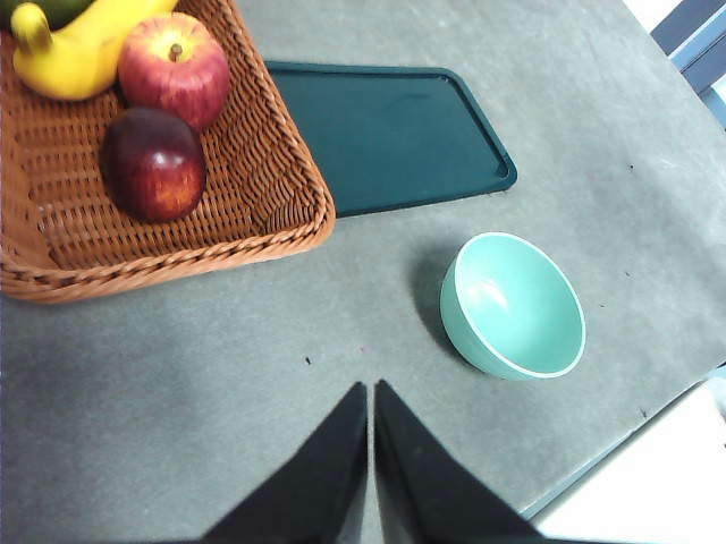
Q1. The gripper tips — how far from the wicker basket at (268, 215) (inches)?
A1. 10.3 inches

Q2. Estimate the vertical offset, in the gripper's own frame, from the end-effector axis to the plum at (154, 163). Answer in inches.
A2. up 1.0 inches

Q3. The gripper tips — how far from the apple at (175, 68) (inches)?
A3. 11.2 inches

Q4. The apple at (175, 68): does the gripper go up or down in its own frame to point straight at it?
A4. up

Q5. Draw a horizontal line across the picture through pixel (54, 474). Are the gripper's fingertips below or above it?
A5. above

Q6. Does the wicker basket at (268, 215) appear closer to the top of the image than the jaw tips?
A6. yes

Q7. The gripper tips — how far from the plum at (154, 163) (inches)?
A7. 9.0 inches

